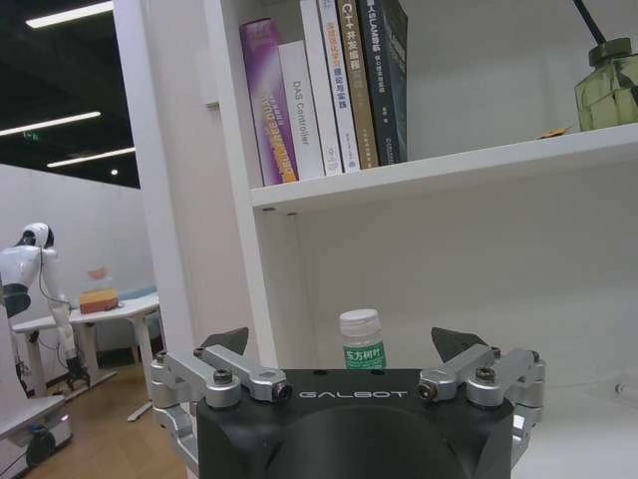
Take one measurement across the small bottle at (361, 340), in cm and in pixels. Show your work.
Real size ~ 3.7 cm
Endpoints: (344, 343), (381, 337)
Size in the image = sqrt((381 - 344)**2 + (343 - 337)**2) = 37 px
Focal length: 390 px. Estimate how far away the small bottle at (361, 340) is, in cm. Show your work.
Distance = focal length * real size / size in the image = 390 * 3.7 / 37 = 39.0 cm
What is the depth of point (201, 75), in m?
0.658
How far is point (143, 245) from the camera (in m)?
4.996
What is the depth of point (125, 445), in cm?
223.5
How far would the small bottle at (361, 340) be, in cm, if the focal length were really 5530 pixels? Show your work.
Distance = focal length * real size / size in the image = 5530 * 3.7 / 37 = 553.0 cm
